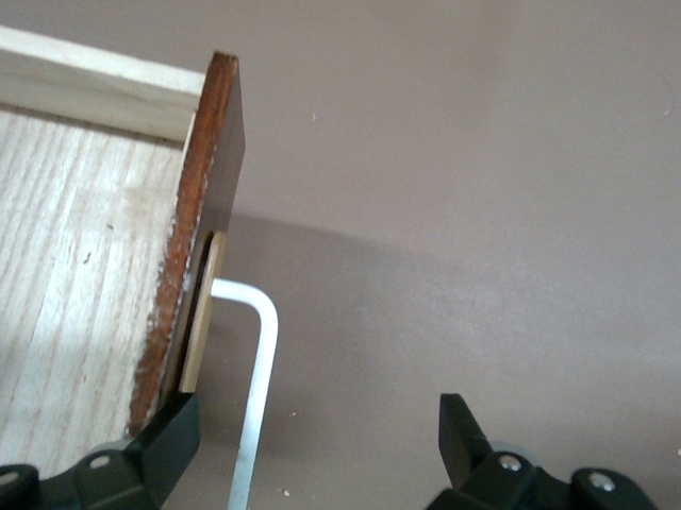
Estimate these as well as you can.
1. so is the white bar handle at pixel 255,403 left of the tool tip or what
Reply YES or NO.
YES
